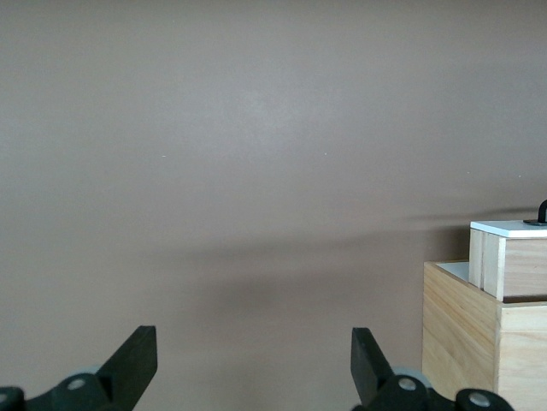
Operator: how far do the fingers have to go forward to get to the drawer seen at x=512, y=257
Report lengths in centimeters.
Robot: The drawer seen at x=512, y=257: 26.0 cm.
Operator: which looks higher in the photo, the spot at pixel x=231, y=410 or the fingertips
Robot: The fingertips are higher in the photo.
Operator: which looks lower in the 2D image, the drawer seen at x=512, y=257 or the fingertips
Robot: In the 2D image, the fingertips appear lower than the drawer seen at x=512, y=257.
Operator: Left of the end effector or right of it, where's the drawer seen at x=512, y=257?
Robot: Hmm, right.
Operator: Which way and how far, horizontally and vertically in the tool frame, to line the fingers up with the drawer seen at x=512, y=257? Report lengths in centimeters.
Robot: Move 31.6 cm right and 2.3 cm down.
